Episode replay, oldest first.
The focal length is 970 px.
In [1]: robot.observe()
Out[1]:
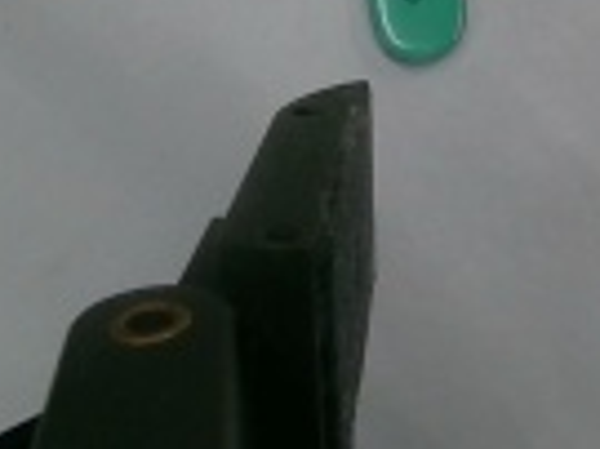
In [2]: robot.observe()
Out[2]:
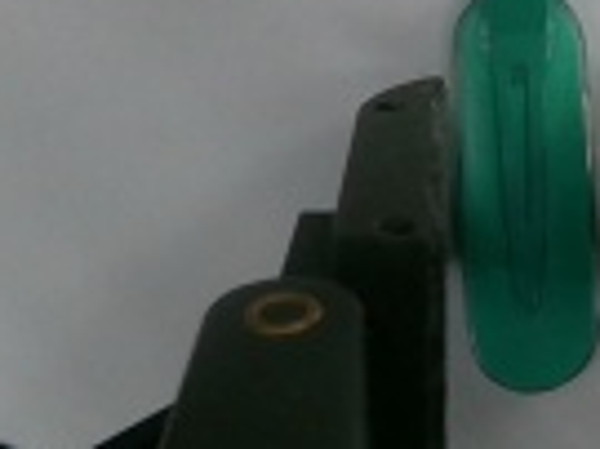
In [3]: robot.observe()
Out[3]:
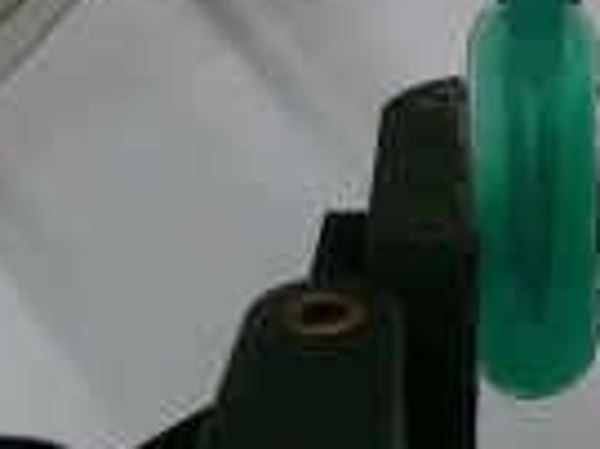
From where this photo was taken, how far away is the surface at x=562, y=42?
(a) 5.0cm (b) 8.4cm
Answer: b
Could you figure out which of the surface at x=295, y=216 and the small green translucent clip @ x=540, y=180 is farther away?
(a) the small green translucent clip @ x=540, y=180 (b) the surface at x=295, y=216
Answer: b
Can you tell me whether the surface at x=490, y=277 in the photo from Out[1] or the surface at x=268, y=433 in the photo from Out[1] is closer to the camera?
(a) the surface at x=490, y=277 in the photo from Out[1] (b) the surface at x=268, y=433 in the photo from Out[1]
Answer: b
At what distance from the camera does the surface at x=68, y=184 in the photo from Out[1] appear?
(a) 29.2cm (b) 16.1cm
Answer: b
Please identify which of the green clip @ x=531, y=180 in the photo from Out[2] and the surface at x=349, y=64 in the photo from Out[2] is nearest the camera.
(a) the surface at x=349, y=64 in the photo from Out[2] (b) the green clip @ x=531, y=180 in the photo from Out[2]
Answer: b
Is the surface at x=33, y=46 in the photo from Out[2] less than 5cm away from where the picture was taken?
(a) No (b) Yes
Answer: a
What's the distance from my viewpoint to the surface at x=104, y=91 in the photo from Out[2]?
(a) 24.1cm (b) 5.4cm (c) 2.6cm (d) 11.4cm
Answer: d
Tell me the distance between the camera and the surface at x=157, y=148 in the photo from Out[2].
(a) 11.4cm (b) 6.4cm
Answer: a
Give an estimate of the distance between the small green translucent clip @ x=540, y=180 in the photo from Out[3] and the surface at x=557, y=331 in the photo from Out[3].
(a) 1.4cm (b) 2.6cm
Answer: a
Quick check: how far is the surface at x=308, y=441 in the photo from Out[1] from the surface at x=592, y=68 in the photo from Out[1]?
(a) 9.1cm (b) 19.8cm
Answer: a
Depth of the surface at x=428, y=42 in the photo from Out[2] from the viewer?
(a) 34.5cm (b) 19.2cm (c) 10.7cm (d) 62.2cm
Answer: c
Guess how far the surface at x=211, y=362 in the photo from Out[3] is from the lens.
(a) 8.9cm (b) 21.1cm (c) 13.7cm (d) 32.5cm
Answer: b
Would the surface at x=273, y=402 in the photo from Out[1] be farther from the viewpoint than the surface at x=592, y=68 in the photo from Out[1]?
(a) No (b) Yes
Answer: a
